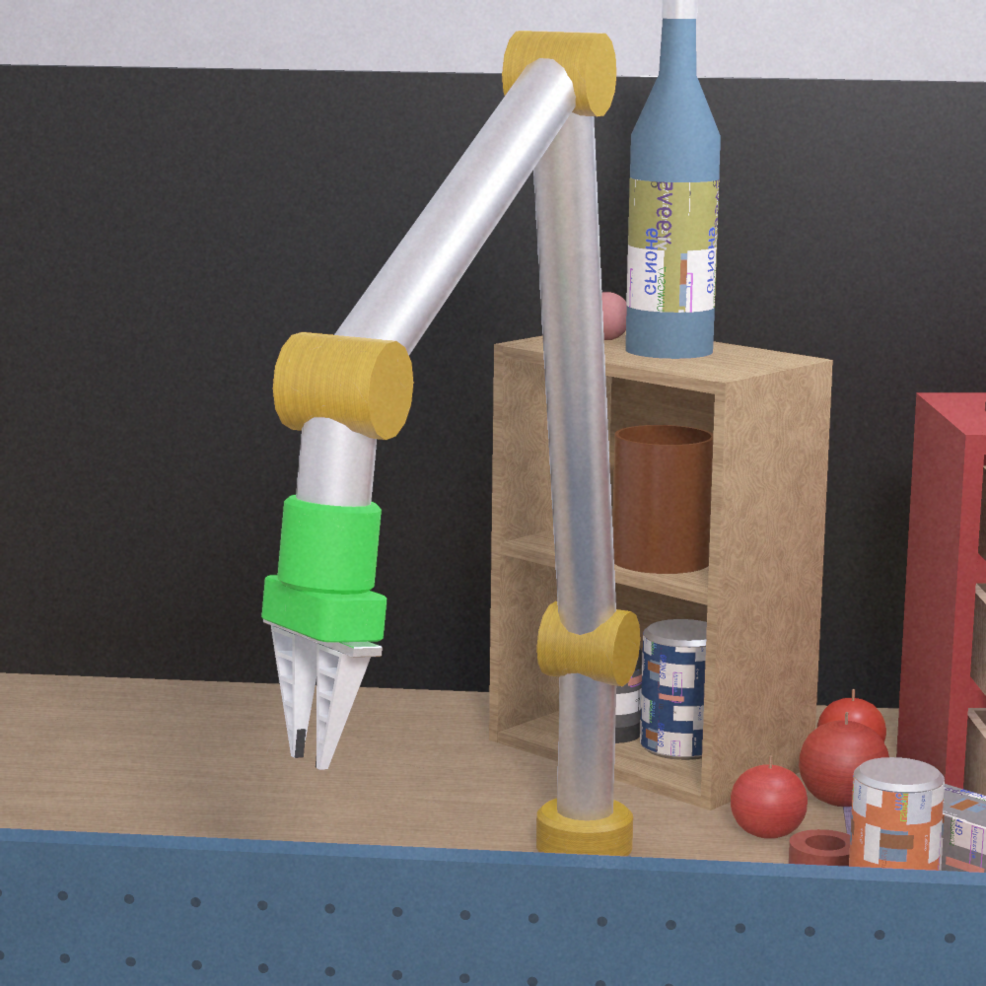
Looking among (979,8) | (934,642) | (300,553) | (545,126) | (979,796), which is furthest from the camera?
(979,8)

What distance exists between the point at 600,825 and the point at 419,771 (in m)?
0.263

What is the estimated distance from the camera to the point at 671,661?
6.707 feet

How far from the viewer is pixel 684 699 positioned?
2.050 meters

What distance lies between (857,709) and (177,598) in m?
0.767

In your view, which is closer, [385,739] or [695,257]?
[695,257]

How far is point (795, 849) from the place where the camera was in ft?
6.040

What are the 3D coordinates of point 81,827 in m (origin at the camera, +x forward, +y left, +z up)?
(1.921, 0.338, -0.275)

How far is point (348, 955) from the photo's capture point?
1411 mm

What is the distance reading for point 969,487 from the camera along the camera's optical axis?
186.6cm

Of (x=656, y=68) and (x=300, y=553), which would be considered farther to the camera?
(x=656, y=68)

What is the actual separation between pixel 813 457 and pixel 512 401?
271 millimetres

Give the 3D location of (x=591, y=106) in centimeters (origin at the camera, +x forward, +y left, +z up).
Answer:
(164.6, -6.9, 27.1)

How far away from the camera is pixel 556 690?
2187 millimetres

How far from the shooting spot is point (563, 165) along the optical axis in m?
1.673

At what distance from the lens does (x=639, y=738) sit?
212.3 cm

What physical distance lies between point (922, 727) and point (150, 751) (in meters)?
0.683

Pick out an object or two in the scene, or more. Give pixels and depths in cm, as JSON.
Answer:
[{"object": "bottle", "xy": [673, 204], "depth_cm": 197.0}]
